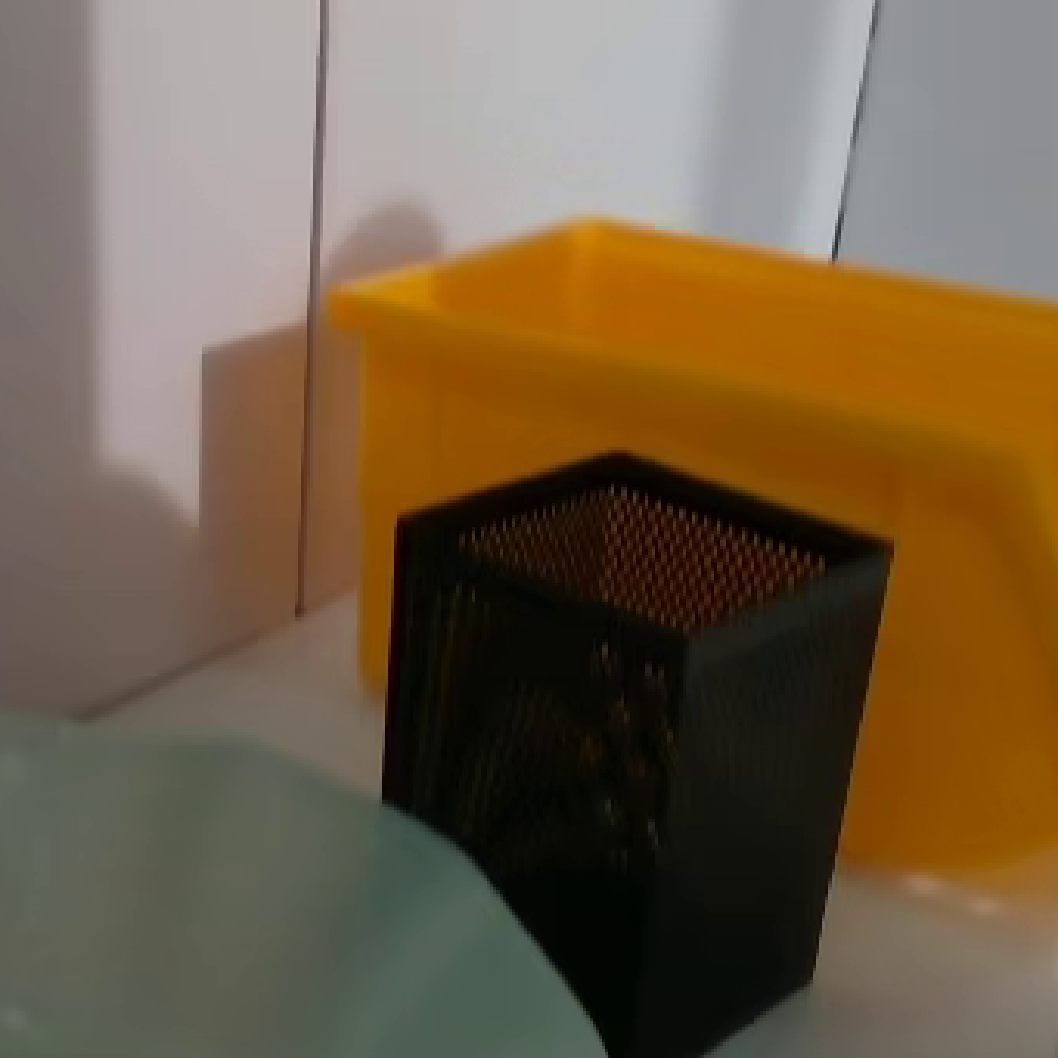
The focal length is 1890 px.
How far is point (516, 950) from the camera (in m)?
0.326
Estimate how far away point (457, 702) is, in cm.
36.9
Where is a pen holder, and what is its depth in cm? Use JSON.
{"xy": [631, 643], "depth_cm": 33.7}
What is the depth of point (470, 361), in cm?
46.7
